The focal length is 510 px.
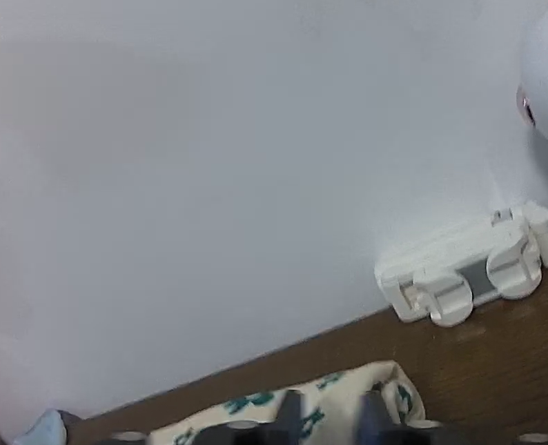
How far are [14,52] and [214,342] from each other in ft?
0.817

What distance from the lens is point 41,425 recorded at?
440mm

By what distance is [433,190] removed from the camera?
0.288m

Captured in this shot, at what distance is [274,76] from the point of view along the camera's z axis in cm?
27.8

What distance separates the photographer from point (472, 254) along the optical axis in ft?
0.842

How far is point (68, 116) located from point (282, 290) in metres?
0.182

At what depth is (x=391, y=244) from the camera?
30.8 centimetres

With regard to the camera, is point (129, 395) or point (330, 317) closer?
point (330, 317)

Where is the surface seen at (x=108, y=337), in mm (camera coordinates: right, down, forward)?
(-134, 89, 393)

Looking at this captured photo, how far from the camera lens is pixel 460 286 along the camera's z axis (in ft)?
0.853

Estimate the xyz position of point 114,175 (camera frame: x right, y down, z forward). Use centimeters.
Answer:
(-10.4, -3.2, 32.6)

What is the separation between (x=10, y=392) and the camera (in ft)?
1.525

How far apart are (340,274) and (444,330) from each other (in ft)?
0.264

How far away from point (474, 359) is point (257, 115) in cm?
17.6

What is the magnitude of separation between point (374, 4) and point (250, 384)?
0.800 ft

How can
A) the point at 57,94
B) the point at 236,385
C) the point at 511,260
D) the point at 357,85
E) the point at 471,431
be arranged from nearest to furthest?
the point at 471,431 → the point at 511,260 → the point at 357,85 → the point at 57,94 → the point at 236,385

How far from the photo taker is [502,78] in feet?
0.823

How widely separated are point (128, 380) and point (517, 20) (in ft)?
1.265

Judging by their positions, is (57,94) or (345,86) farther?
(57,94)

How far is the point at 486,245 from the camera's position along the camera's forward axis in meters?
0.255

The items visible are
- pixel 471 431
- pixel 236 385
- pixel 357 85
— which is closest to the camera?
pixel 471 431

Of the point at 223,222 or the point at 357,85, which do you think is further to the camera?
the point at 223,222

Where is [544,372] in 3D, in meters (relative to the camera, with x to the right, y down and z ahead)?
(0.120, 0.065, 0.201)
